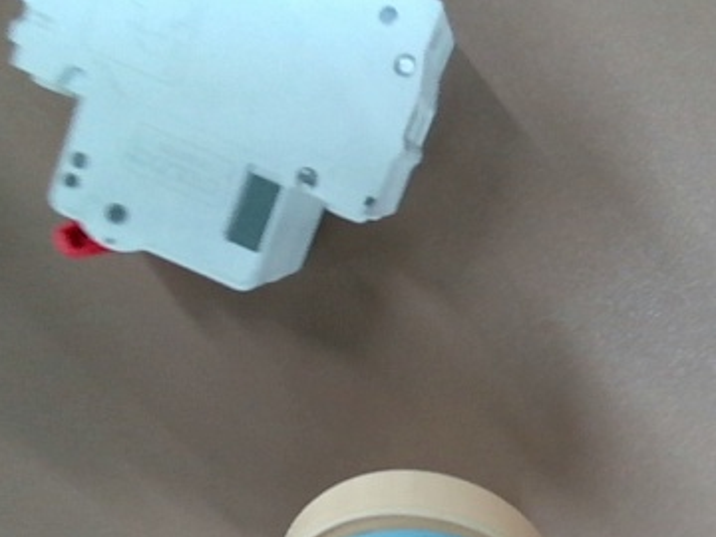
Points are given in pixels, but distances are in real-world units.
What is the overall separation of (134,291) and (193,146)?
0.06 metres

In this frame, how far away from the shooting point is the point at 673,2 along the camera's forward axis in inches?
6.68

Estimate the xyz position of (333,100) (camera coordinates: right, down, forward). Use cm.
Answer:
(-0.4, -3.2, 15.2)

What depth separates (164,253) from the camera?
0.16 meters

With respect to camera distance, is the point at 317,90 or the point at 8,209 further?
the point at 8,209

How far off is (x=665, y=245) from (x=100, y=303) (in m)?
0.14

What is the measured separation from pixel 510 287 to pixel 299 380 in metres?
0.06

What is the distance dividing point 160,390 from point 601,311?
0.367ft

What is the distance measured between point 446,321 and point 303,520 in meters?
0.06

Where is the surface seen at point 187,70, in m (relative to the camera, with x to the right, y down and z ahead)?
(-0.031, -0.037, 0.156)

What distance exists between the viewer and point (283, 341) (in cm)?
19.4

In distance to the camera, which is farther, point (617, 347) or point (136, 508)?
point (136, 508)

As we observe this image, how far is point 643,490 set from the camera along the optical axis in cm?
18.0

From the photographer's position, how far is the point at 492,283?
0.599ft

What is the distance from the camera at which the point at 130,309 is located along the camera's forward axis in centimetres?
20.0

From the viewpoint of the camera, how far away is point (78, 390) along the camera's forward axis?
205mm

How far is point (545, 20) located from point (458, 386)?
0.09m

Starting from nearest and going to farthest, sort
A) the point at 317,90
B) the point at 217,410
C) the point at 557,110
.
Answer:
1. the point at 317,90
2. the point at 557,110
3. the point at 217,410

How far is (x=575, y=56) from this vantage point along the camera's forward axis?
0.17 m

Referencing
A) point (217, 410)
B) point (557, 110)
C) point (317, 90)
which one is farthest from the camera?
point (217, 410)

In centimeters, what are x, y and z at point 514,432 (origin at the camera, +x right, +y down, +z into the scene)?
(3.9, 4.1, 18.5)

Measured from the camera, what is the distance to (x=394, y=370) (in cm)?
18.9

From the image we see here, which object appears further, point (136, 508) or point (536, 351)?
point (136, 508)
